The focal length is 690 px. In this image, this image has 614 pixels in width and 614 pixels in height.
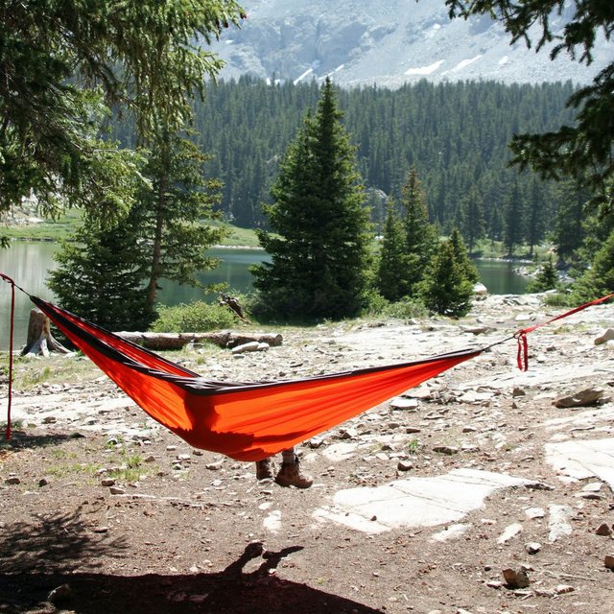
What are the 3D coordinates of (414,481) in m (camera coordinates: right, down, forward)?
(0.83, 1.34, 5.32)

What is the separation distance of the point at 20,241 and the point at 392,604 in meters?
79.0

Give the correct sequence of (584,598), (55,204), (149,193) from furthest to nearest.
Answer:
(149,193) > (55,204) > (584,598)

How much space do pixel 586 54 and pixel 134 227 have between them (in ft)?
57.2

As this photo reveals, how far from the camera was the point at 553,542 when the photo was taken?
4.14 m

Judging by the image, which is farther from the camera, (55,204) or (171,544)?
(55,204)

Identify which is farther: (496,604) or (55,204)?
(55,204)

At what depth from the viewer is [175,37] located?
6844mm

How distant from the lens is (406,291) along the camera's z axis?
2927 centimetres

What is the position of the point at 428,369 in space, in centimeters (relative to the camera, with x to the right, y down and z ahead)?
(73, 38, 416)

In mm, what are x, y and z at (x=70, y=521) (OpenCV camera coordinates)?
(-1639, 1486, 4797)

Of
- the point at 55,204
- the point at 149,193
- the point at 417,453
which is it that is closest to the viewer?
the point at 417,453

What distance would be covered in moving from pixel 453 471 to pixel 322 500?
44.0 inches

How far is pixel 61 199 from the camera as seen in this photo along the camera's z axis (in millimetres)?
7746

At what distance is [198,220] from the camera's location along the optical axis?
74.7ft

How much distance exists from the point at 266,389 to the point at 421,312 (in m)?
15.7

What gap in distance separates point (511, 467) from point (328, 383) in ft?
7.27

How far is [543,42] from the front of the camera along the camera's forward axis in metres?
6.34

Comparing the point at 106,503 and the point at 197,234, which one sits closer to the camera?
the point at 106,503

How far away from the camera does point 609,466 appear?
5078mm

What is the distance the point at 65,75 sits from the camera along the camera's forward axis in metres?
6.41

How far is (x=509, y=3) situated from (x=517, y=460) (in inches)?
143

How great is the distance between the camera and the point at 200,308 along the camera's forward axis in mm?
18781
